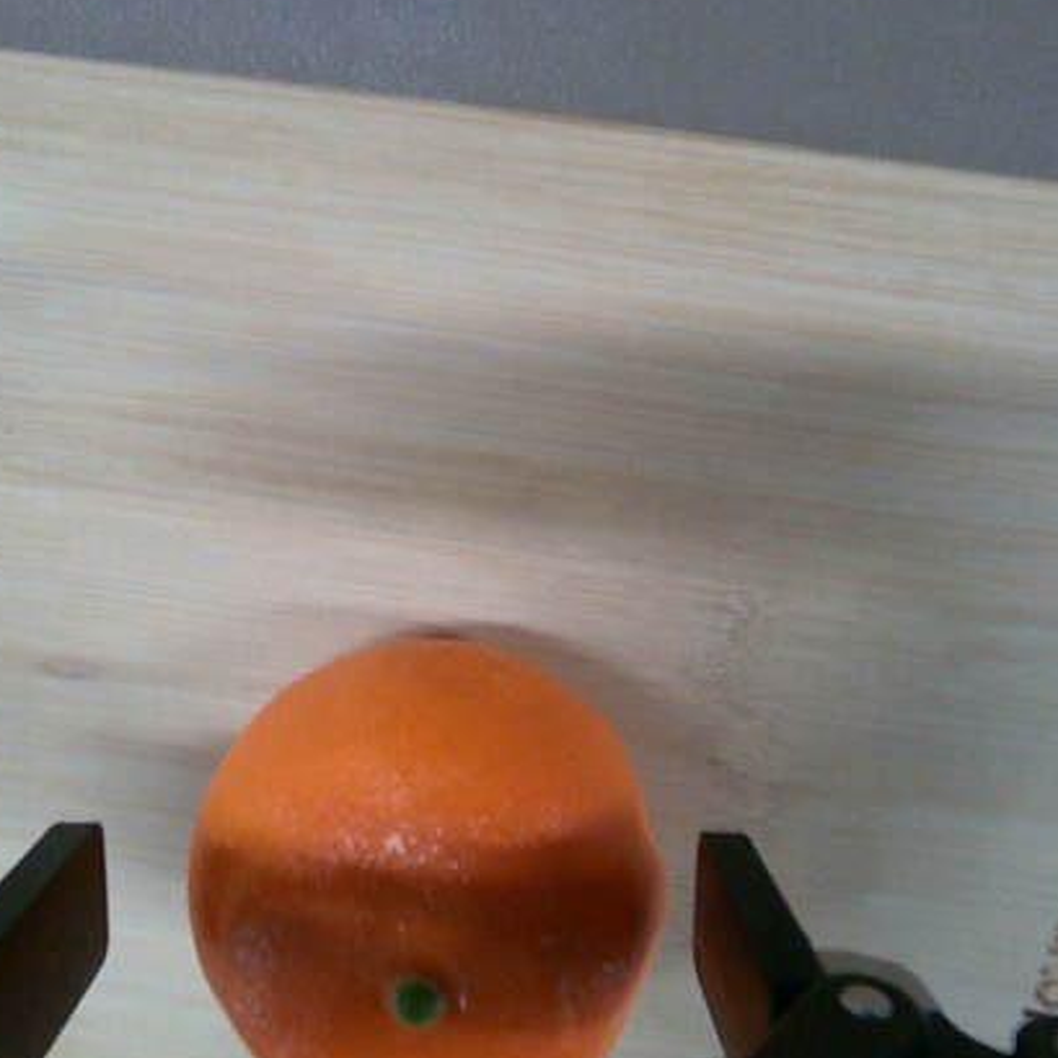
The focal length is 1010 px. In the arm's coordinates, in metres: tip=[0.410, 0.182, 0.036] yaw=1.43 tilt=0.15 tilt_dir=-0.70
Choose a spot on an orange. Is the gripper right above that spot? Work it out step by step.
Orange: pixel (425, 878)
Spot straight below the gripper: (403, 886)
Error right in the picture ≈ 0.008 m
Error up in the picture ≈ 0.016 m
Picture right, in the arm's axes = (cos(yaw), sin(yaw)) = (cos(1.43), sin(1.43)) = (0.140, 0.990)
Picture up, in the arm's axes = (-sin(yaw), cos(yaw)) = (-0.990, 0.140)
Move = error right · picture right + error up · picture up = 0.008 · (0.140, 0.990) + 0.016 · (-0.990, 0.140) = (-0.015, 0.010) m
Goal = tip + move = (0.410, 0.182) + (-0.015, 0.010) = (0.395, 0.192) m
Distance to move = √((-0.015)² + 0.010²) = 0.018 m
Lined up (within 0.02 m)? 0.018 < 0.02, so yes
